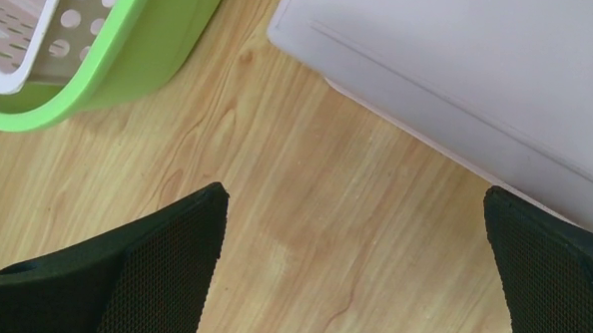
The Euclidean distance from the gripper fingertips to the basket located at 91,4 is 148 millimetres.
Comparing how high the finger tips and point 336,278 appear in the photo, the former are higher.
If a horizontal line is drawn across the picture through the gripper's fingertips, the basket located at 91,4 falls above it.
